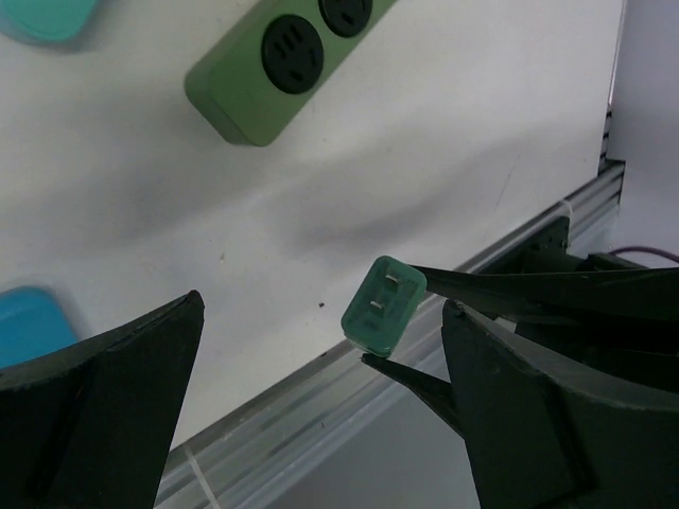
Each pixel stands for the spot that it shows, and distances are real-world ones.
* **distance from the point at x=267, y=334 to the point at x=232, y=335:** 27 mm
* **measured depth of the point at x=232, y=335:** 268 mm
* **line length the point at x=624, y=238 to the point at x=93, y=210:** 757 mm
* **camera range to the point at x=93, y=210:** 198 mm
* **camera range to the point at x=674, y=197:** 597 mm
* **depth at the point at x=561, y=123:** 468 mm
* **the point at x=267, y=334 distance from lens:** 286 mm
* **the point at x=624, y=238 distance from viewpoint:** 675 mm
